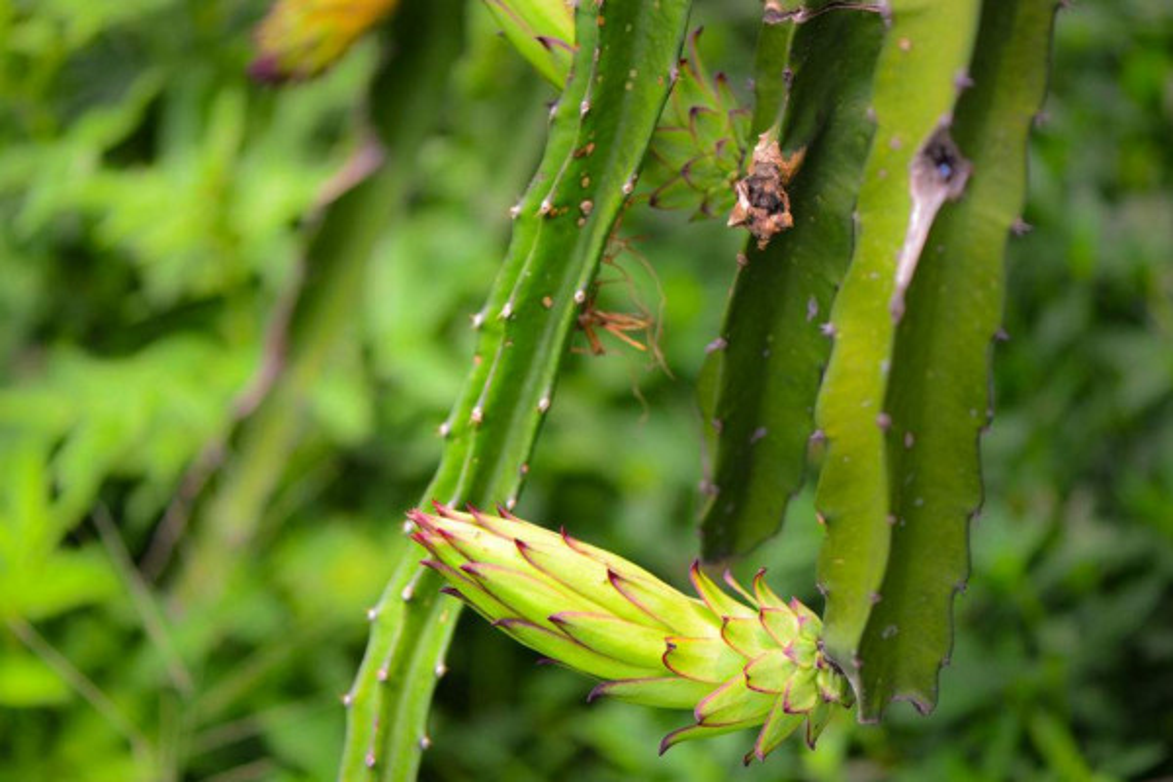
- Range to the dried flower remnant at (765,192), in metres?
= 0.626
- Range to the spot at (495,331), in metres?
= 0.654
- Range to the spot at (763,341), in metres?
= 0.666
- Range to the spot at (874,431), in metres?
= 0.579
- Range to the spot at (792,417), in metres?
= 0.672
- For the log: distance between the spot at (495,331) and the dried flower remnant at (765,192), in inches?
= 3.8
